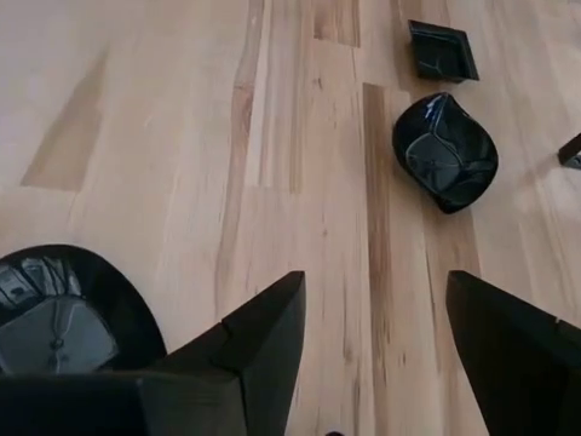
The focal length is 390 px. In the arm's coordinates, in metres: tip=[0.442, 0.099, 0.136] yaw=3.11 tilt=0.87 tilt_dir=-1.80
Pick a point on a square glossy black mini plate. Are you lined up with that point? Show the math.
Square glossy black mini plate: at (441, 44)
Spot straight below the gripper: (307, 359)
Gap right in the picture ~ 0.108 m
Gap up in the picture ~ 0.283 m
Picture right, in the arm's axes = (cos(yaw), sin(yaw)) = (cos(3.11), sin(3.11)) = (-1.000, 0.032)
Picture up, in the arm's axes = (-sin(yaw), cos(yaw)) = (-0.032, -1.000)
Move = gap right * picture right + gap up * picture up = 0.108 * (-1.000, 0.032) + 0.283 * (-0.032, -1.000) = (-0.117, -0.280) m
New position = tip + move = (0.442, 0.099) + (-0.117, -0.280) = (0.325, -0.181) m
Distance to move = sqrt((-0.117)**2 + (-0.280)**2) = 0.303 m
Lined up (within 0.02 m)? 0.303 >= 0.02, so no
